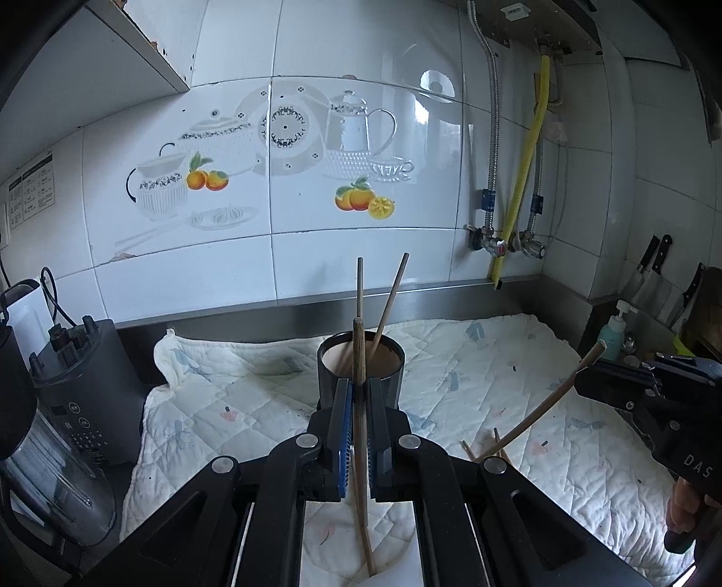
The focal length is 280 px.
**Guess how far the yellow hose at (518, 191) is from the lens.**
Roughly 43.8 centimetres.

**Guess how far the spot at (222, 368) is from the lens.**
Roughly 40.4 centimetres.

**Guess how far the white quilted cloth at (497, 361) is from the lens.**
Roughly 47.2 centimetres.

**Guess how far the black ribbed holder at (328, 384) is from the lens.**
Roughly 29.8 centimetres.

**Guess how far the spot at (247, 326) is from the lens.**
Roughly 40.9 centimetres.

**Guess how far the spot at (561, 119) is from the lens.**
Roughly 40.3 centimetres.

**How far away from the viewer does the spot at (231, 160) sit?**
The depth is 31.4 centimetres.

